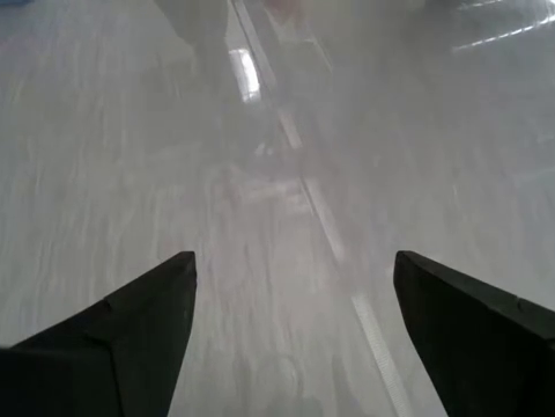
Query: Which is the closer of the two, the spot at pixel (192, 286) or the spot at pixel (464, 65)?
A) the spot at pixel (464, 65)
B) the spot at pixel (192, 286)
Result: B
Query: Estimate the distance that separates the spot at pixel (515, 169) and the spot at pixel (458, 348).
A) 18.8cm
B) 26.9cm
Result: A
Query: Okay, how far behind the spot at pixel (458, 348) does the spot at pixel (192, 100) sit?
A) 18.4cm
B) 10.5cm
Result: A
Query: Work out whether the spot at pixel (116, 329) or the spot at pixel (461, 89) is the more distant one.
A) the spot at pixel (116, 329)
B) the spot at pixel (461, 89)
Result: B
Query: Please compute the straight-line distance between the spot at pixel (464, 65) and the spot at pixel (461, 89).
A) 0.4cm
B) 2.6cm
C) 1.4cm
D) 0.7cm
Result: B
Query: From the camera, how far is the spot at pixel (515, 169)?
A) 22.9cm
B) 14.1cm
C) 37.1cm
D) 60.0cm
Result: A
